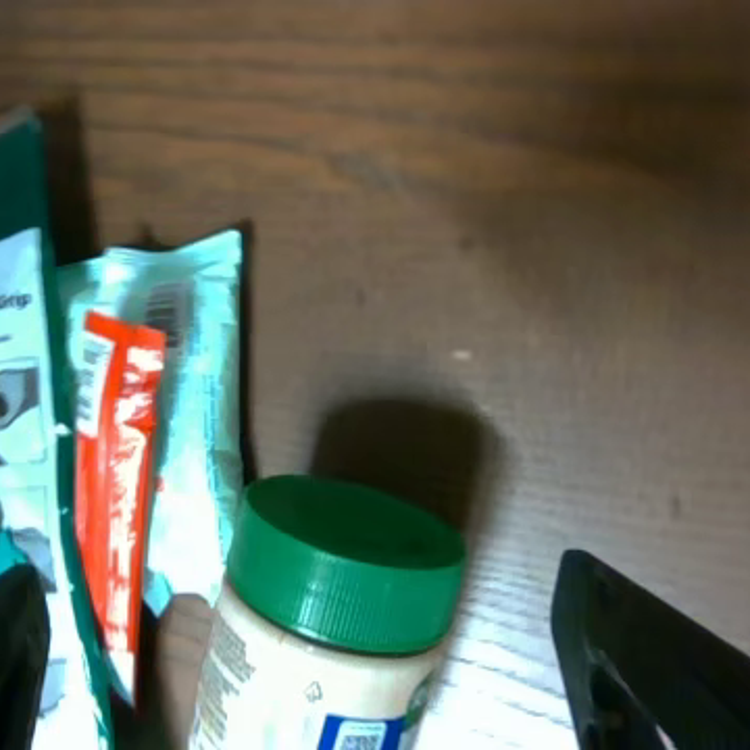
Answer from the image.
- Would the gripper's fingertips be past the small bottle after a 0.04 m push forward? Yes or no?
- no
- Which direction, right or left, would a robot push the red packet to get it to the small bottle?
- right
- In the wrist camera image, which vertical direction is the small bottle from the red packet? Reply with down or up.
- down
